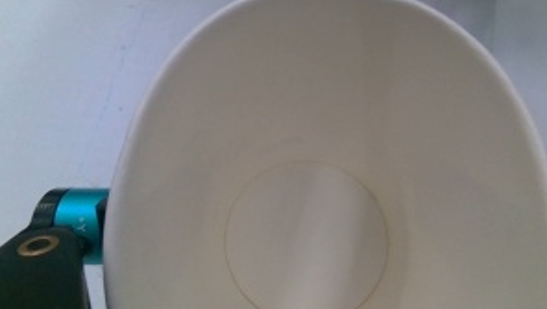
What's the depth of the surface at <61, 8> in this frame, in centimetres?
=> 29.8cm
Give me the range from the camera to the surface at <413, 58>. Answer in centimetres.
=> 8.6cm
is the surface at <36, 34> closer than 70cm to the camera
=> yes
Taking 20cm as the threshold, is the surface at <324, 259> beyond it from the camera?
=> no
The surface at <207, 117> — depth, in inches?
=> 3.6in
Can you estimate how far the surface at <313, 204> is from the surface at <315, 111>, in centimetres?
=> 3.1cm
